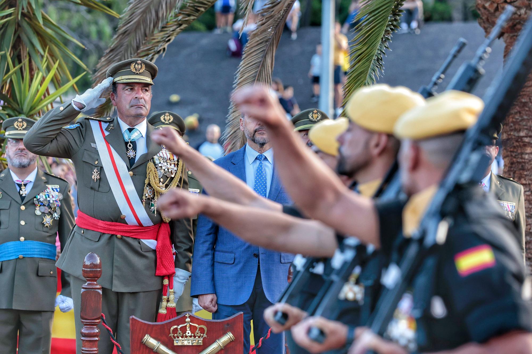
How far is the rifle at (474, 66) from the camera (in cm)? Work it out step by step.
Opposite edges: (512, 6), (458, 90)
Real size: about 32.3 cm
Apparent size = sqrt((512 - 458)^2 + (90 - 6)^2) = 100 px
Focal length: about 1280 px
Depth = focal length * real size / apparent size = 1280 * 32.3 / 100 = 413.4 cm
